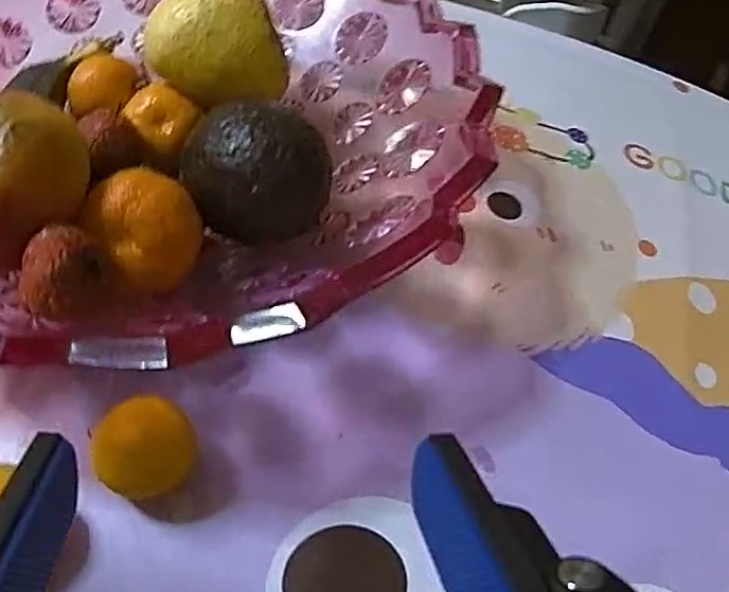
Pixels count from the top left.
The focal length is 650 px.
Depth to the surface at [310, 544], please. Roughly is fine. Don't use digits.
Answer: twenty centimetres
Is it the surface at [379, 115] or the surface at [64, 415] that's farther from the camera?
Answer: the surface at [379, 115]
The surface at [33, 378] and the surface at [99, 324]: which is further from the camera?
Answer: the surface at [33, 378]
I'd like the distance from the camera to the surface at [309, 151]. Roughly is fine. Don't use digits.
Answer: twenty-two centimetres
Along the viewing direction, how far away is the surface at [145, 283]? Roughly is fine. Don't use digits.
Answer: twenty-one centimetres
